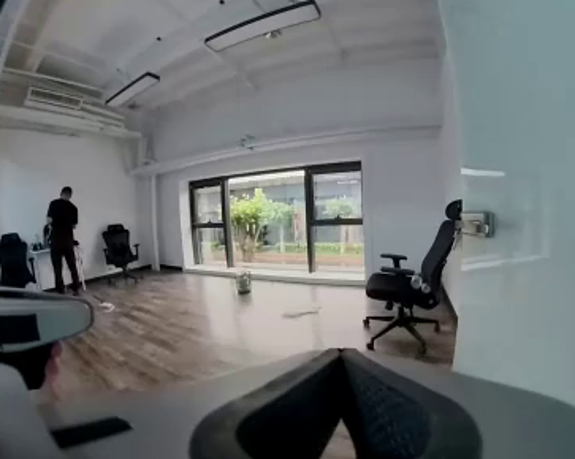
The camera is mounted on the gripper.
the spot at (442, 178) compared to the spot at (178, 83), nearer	the spot at (442, 178)
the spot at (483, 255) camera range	1.8 feet
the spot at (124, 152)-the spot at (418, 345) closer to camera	the spot at (418, 345)
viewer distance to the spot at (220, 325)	7.8 feet
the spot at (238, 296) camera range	10.6 feet
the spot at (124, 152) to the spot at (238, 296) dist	13.7 feet
